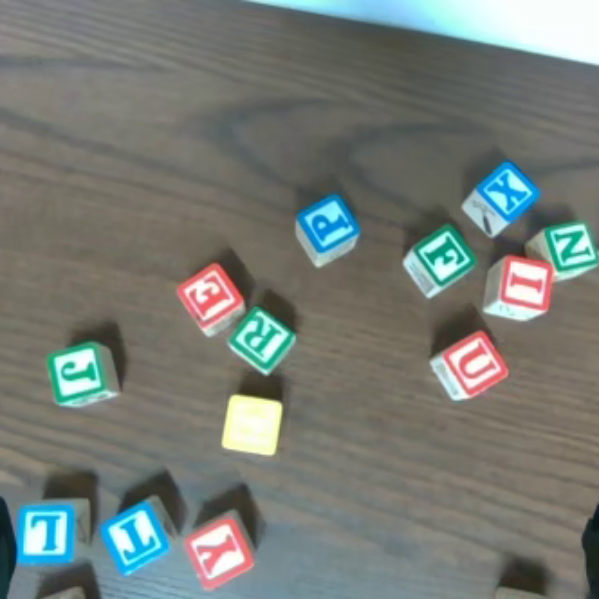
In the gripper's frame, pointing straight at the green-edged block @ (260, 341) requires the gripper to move down.
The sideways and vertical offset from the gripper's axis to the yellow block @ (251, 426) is 2.4 cm left and 12.5 cm down.
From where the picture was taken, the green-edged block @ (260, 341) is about 34.0 cm away.
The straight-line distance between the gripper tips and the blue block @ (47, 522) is 27.3 cm.
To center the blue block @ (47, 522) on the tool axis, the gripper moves 13.6 cm left and 16.6 cm down.
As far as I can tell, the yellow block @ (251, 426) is 33.2 cm from the camera.
